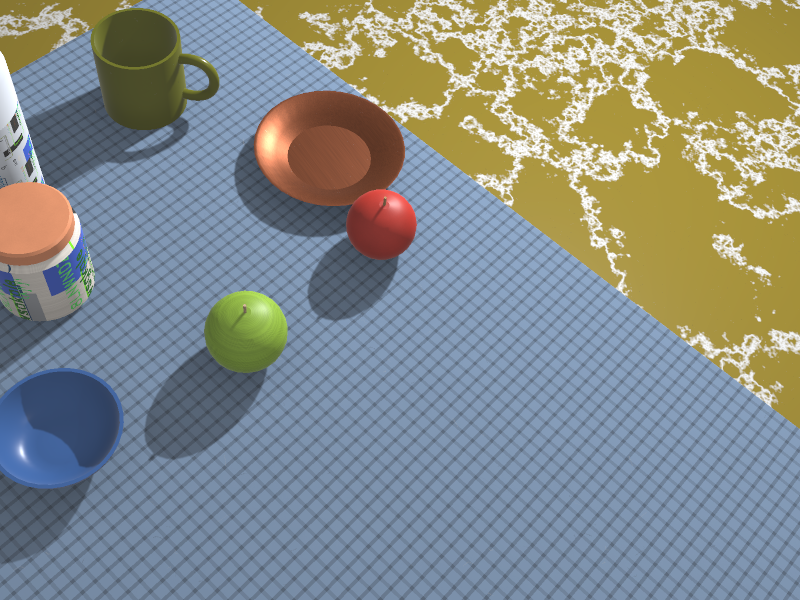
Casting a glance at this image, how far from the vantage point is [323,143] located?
3.143ft

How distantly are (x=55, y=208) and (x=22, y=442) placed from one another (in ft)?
0.610

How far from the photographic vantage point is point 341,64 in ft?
6.688

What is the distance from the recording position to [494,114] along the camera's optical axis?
2008 mm

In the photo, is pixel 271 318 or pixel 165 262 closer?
pixel 271 318

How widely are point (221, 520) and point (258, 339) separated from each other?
0.143 m

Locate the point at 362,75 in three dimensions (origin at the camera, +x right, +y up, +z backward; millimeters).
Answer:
(-78, 469, -2028)

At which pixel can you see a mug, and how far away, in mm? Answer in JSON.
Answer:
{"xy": [149, 85], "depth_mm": 901}

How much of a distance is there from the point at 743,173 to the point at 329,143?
1296 mm

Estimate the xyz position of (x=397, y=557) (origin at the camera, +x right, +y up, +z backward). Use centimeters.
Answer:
(-0.2, -19.9, -74.9)

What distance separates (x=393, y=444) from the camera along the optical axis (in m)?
0.799

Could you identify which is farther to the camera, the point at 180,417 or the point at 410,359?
the point at 410,359

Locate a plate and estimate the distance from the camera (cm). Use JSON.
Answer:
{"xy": [329, 147], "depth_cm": 95.6}

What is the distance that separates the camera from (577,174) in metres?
1.944

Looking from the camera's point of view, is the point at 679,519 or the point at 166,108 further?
the point at 166,108

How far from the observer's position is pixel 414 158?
0.965m

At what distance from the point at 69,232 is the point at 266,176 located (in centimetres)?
20.6

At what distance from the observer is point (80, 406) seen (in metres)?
0.781

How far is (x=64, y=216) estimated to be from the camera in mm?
767
